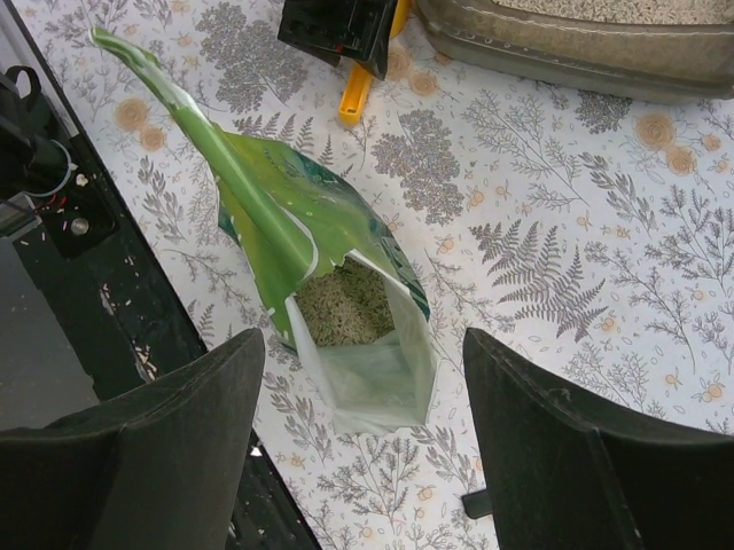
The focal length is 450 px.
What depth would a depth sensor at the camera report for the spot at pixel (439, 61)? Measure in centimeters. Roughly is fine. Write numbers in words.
Fifty centimetres
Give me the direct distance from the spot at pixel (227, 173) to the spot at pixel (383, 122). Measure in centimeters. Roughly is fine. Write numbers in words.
Thirty-five centimetres
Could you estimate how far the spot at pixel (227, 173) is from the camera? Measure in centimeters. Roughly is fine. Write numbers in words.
Seventeen centimetres
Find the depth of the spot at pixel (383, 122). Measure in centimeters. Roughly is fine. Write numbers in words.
Forty-nine centimetres
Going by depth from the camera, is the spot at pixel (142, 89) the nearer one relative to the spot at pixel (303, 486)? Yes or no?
No
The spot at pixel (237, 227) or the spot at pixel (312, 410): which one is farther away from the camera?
The spot at pixel (312, 410)
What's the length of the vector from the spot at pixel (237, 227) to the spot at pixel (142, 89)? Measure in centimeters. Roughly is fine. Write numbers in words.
Thirty-six centimetres
